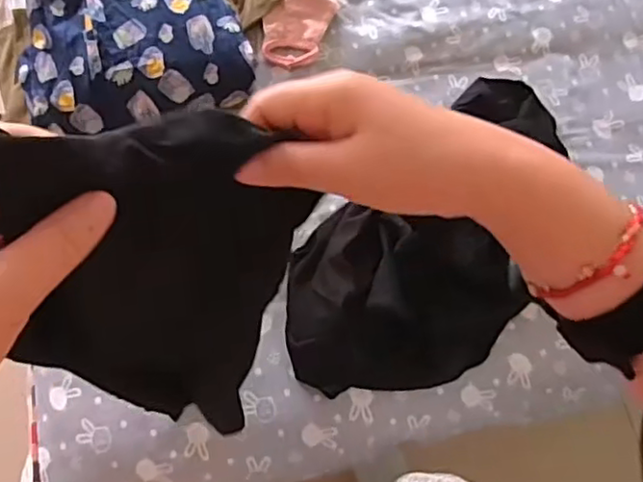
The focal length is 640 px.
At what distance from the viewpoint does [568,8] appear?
3.326 feet

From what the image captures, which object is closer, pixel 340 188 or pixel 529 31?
pixel 340 188

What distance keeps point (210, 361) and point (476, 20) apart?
70.4 centimetres

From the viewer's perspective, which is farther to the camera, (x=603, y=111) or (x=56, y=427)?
(x=603, y=111)

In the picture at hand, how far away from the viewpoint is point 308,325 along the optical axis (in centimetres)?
80.1

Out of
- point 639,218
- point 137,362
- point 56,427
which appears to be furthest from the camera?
point 56,427

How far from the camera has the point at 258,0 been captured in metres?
0.917

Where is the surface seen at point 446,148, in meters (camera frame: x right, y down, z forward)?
(0.054, -0.042, 0.284)

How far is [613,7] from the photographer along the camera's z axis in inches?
40.25

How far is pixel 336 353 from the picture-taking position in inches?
31.46

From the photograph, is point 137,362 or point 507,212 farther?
point 137,362

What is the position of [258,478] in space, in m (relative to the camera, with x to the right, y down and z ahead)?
(-0.081, 0.288, 0.817)

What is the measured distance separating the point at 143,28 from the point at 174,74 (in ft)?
0.255

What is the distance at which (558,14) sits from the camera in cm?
100.6

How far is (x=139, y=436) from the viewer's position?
783 mm

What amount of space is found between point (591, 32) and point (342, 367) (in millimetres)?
657

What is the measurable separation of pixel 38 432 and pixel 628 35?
102.9 centimetres

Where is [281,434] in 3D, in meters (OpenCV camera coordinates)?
(-0.053, 0.232, 0.807)

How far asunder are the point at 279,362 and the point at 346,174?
1.824 feet

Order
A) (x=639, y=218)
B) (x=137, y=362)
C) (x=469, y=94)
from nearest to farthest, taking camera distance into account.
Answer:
(x=639, y=218)
(x=137, y=362)
(x=469, y=94)

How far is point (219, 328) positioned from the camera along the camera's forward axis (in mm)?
528

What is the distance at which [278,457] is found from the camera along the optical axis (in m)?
0.816

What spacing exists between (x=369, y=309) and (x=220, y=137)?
1.824 ft
